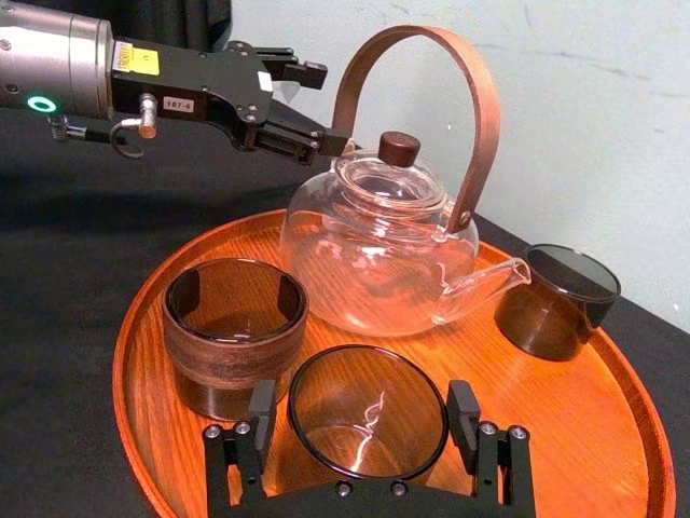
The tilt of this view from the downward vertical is 58 degrees.
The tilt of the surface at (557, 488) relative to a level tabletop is 1 degree.
